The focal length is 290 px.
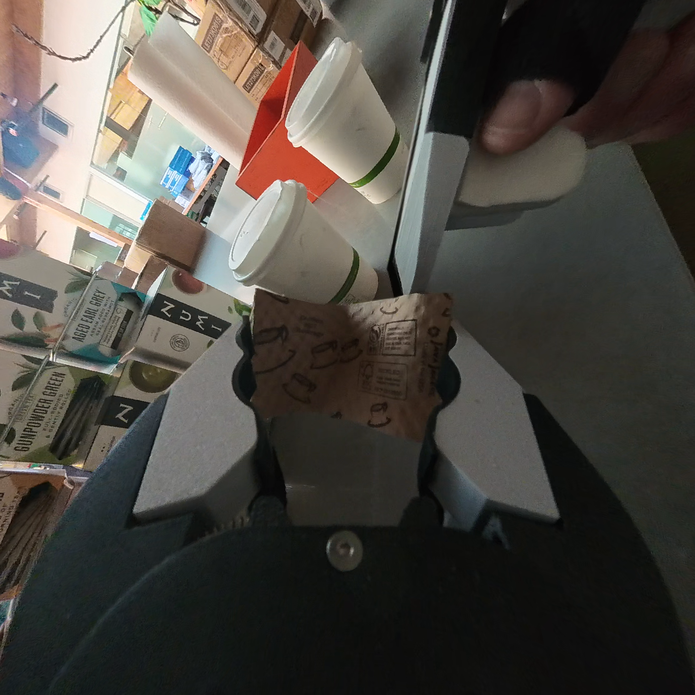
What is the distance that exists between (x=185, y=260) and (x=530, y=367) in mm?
1173

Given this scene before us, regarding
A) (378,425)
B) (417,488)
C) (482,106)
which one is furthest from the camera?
(417,488)

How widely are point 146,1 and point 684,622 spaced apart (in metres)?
4.287

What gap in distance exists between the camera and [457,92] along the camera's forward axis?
88 mm

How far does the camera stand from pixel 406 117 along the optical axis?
35.5cm

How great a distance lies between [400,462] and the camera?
19.8 centimetres

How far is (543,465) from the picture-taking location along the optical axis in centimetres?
6.7

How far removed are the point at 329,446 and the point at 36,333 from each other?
278 mm

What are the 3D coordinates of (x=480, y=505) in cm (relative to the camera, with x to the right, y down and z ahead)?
(2.8, 3.3, 6.0)

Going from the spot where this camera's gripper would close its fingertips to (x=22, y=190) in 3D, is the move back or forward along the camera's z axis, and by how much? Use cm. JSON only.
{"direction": "forward", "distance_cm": 446.0}

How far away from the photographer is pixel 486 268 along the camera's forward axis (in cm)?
20.4

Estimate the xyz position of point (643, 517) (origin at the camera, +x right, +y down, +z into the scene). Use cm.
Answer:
(11.7, 6.7, 11.5)

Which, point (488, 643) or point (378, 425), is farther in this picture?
point (378, 425)

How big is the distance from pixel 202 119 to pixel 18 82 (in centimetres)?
686.9

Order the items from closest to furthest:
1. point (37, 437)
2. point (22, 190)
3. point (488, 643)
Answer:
point (488, 643)
point (37, 437)
point (22, 190)

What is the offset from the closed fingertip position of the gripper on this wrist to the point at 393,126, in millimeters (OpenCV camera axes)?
(44, -197, 128)

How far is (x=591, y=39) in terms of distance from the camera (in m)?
0.079

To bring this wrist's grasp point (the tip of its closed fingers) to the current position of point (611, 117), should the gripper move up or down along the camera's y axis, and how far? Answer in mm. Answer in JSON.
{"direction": "up", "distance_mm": 71}

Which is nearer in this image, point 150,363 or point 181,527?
point 181,527

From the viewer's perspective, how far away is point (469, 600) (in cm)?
4.3

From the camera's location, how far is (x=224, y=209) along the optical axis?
38.93 inches

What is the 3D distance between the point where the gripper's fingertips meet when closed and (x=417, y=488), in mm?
117

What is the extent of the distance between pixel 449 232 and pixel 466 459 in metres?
0.219

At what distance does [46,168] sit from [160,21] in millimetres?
6945

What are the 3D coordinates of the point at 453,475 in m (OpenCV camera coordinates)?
(0.024, 0.029, 0.066)

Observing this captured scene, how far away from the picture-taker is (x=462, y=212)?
113 mm
